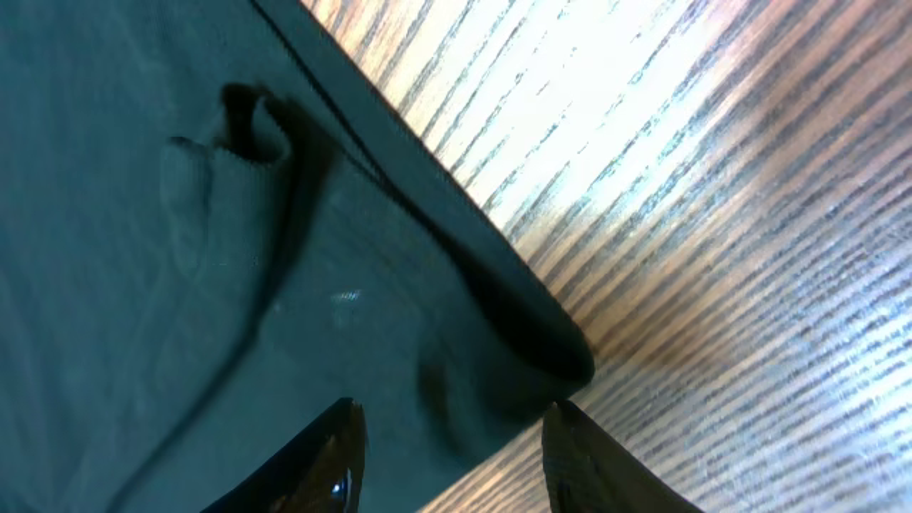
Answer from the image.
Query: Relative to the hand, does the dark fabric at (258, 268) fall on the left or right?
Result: Left for the dark fabric at (258, 268).
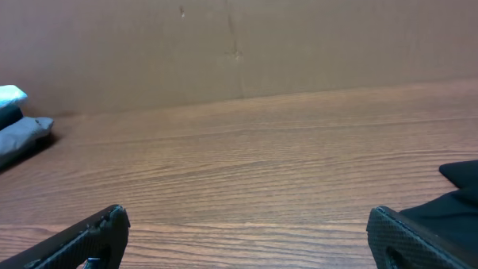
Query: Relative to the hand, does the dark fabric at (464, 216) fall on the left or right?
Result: Right for the dark fabric at (464, 216).
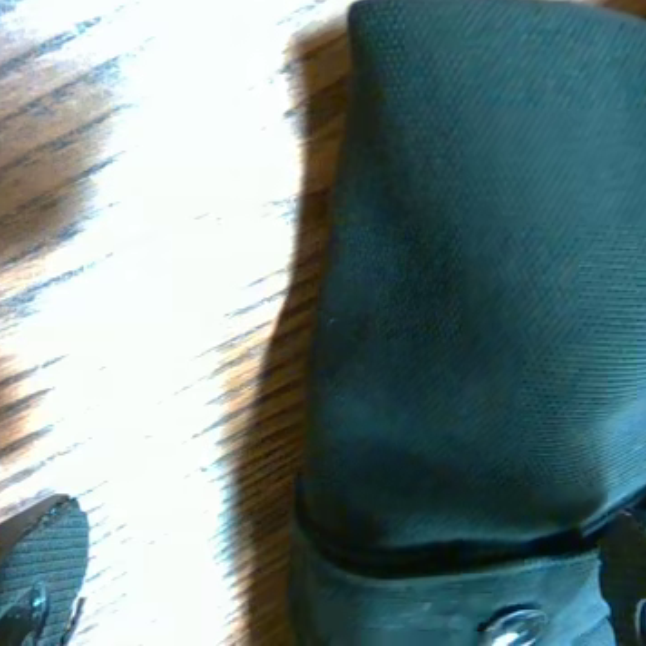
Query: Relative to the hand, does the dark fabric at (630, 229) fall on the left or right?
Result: Right for the dark fabric at (630, 229).
